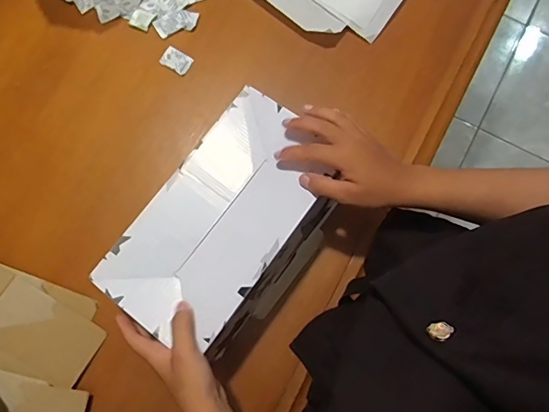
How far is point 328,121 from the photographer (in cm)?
47.1

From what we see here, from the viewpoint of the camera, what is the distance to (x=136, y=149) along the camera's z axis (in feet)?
2.04

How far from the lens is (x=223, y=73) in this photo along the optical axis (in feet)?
2.07

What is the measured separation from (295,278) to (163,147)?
253 millimetres

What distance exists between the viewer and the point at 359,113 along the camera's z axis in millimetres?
619

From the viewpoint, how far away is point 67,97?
0.63m

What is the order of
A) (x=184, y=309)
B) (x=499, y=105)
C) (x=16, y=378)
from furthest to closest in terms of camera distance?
1. (x=499, y=105)
2. (x=16, y=378)
3. (x=184, y=309)

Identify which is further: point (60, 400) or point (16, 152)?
point (16, 152)

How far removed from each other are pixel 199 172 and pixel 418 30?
1.233 ft

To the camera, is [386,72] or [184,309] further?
[386,72]

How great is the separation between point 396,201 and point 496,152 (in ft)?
3.61

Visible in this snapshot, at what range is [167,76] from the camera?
2.074 ft

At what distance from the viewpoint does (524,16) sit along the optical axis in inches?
55.63

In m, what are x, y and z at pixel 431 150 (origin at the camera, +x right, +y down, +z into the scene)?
(0.213, -0.075, 0.613)

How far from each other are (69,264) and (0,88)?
0.27 meters

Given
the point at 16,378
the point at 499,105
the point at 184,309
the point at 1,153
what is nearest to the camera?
the point at 184,309

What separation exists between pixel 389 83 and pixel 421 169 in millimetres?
201

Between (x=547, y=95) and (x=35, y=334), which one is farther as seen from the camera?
(x=547, y=95)

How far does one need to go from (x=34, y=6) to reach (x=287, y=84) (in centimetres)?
38.3

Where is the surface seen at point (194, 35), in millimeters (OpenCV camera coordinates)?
(-113, -242, 638)

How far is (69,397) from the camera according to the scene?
1.755ft

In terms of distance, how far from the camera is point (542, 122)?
4.403 feet

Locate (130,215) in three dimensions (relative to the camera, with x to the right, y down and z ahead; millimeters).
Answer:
(-193, 13, 606)
